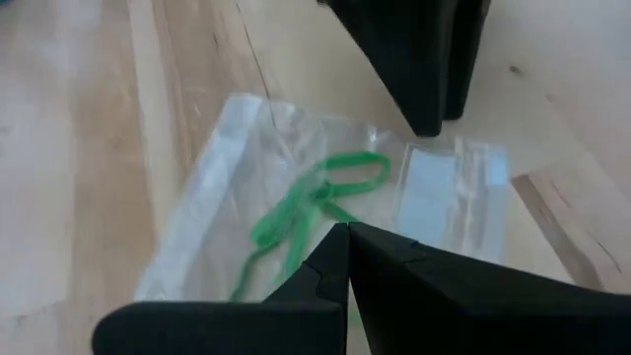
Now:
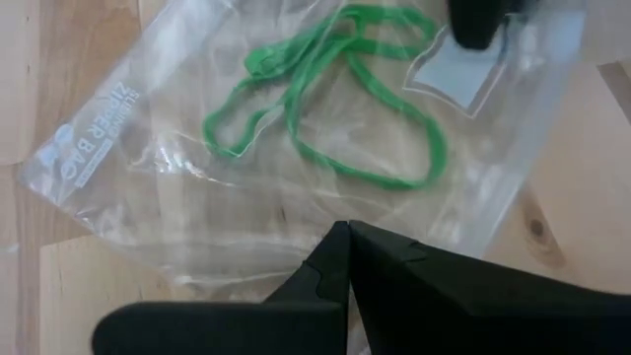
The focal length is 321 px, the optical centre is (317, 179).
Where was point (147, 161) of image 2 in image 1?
hidden
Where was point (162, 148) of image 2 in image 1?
hidden
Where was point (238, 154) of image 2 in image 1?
hidden
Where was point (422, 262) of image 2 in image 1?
on the gripper
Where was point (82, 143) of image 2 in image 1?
hidden
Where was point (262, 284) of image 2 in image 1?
out of view
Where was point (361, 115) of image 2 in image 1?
hidden
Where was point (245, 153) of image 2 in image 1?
hidden
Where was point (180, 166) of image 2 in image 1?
hidden
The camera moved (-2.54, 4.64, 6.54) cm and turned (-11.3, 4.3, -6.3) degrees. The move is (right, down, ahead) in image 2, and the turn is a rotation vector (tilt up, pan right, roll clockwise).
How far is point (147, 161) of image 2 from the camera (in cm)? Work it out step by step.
Match in image 1: hidden, so can't triangulate
Estimated depth ≈ 12.7 cm
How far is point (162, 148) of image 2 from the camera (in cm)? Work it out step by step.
Match in image 1: hidden, so can't triangulate
Estimated depth ≈ 12.8 cm
